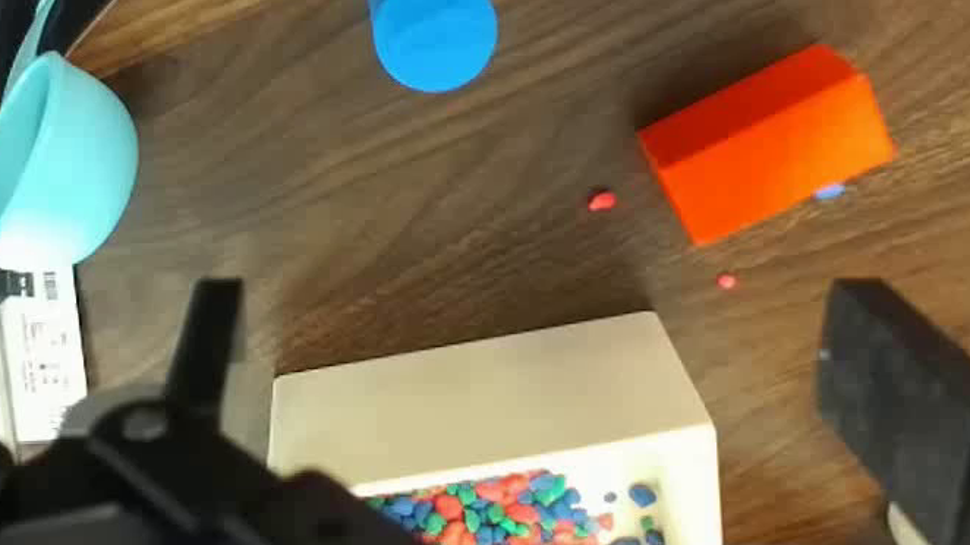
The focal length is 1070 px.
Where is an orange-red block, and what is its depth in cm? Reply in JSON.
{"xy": [781, 134], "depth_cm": 30.8}
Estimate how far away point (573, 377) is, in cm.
35.1
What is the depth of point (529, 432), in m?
0.332
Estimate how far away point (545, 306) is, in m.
0.368
